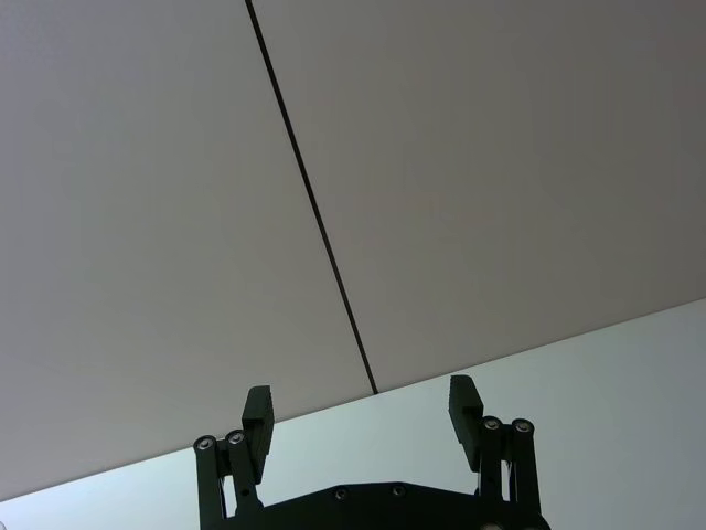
pixel 86,199 depth (from camera)	329 millimetres.
camera-to-pixel 212,193 distance	334 millimetres.
relative depth pixel 247,110 wrt pixel 273,511	204 millimetres.
lens-to-pixel 237,348 distance	395 millimetres.
closer to viewer pixel 147,205 vs pixel 211,506	Pixel 211,506.
